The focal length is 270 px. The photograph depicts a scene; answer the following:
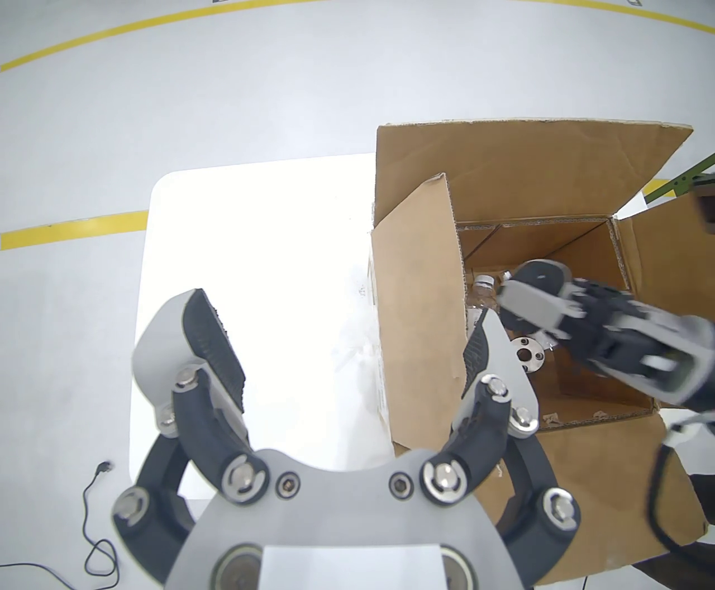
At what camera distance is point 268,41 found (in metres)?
1.408

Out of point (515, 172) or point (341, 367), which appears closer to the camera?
point (515, 172)

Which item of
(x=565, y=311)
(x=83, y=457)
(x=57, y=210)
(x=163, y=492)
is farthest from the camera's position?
(x=57, y=210)

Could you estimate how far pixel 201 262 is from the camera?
0.478 m

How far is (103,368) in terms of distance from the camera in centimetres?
103.8

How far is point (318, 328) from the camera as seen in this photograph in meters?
0.456

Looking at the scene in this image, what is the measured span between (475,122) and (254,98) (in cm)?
152.2

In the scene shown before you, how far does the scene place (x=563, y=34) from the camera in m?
1.428

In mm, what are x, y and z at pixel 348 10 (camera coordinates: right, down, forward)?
(10, -1709, 1469)

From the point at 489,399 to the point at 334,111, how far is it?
1547 mm

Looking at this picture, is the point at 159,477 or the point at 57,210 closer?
the point at 159,477

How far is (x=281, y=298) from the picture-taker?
0.466 meters

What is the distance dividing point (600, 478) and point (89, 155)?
205.5 cm

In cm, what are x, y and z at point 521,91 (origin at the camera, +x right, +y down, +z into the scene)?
(91.4, -108.2, 131.1)

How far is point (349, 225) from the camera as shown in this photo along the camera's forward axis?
0.493 m

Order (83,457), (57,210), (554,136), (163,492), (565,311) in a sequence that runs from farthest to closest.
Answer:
(57,210), (83,457), (554,136), (565,311), (163,492)

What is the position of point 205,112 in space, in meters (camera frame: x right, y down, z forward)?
(-0.715, -0.940, 1.294)

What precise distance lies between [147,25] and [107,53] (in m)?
0.299

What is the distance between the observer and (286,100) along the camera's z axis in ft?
4.291

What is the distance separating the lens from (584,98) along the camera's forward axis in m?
1.301

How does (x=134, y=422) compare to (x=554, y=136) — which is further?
(x=134, y=422)

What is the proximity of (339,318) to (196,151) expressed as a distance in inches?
50.80

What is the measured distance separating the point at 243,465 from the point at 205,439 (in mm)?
15
